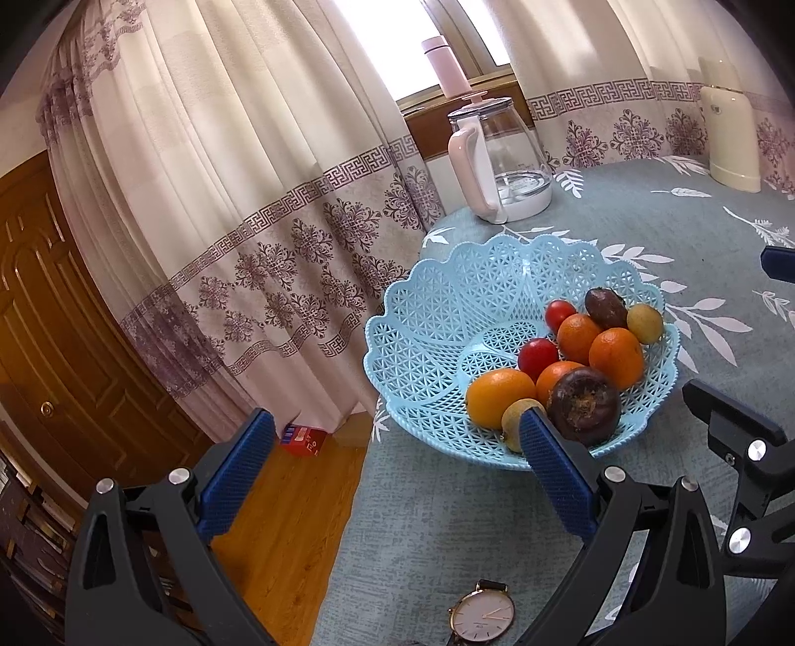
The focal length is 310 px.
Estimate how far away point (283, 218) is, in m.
0.692
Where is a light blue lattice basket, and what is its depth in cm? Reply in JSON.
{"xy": [462, 317], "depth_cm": 26.4}
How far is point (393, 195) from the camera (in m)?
0.620
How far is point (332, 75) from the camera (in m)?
0.474
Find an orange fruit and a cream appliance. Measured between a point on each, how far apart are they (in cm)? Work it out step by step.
Orange fruit: pixel (490, 395), depth ≈ 16.9 cm
Cream appliance: pixel (498, 160), depth ≈ 40.8 cm
Gap across the image ≈ 31.7 cm
Depth gap = 40.8 − 16.9 = 23.9 cm
Total distance = √(gap across the image² + depth gap²) = √(31.7² + 23.9²) = 39.7 cm
